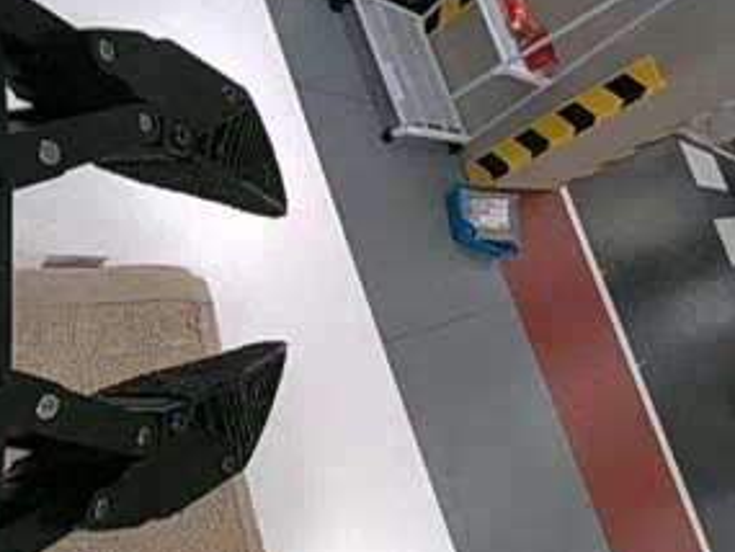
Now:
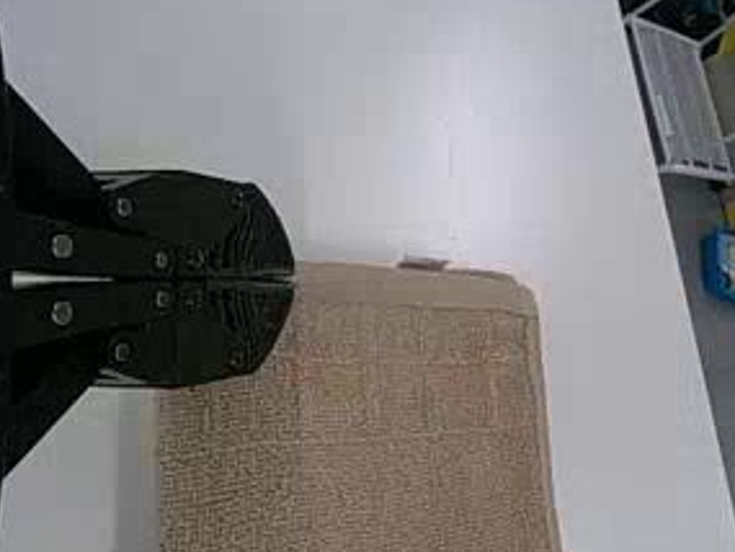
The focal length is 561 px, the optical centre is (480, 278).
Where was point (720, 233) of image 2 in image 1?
[461, 188]
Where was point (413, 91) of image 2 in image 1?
out of view
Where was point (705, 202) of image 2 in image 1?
[446, 162]
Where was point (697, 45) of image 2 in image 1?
[420, 18]
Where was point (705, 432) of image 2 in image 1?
[338, 252]
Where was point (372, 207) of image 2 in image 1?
out of view
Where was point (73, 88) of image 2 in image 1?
out of view
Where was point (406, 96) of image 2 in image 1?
out of view
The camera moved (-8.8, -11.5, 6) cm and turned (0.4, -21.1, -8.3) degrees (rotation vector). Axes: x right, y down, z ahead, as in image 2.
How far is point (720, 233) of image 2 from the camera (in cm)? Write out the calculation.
In image 1: (461, 188)
Lens distortion: small
Without the rotation = (461, 188) rotated by (-0.4, 21.1, 8.3) degrees = (688, 200)
Disparity in y = 200 - 233 = -33 px
Pixels from centre = 200 - 278 = -78 px
Depth = (focal length * move down - pixels from centre * move ahead) / disparity = (561 * (-11.5) - (-78) * 6) / (-33) = (-6451.5 - (-468)) / (-33) = -5983.5 / (-33) = 181.3 cm
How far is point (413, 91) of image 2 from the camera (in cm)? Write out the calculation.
In image 1: out of view, so can't triangulate
Depth by eye ≈ 29.5 cm
